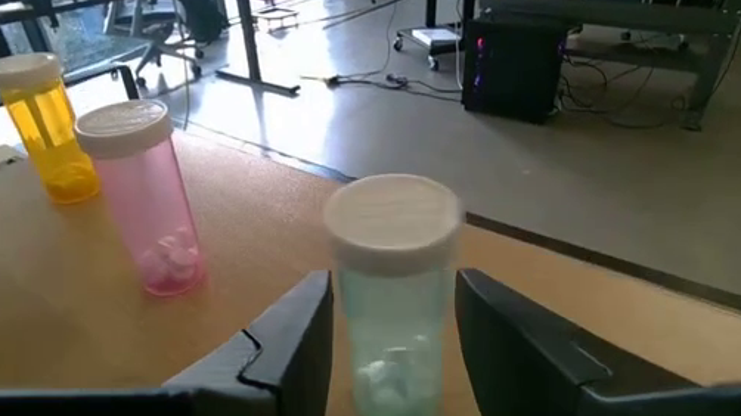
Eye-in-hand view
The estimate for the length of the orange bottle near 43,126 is 66 mm.
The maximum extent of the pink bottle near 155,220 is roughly 65 mm.
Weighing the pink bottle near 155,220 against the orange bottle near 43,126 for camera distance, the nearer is the pink bottle.
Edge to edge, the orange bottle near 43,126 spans 23 mm.
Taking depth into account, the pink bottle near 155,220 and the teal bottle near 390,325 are 97 mm apart.
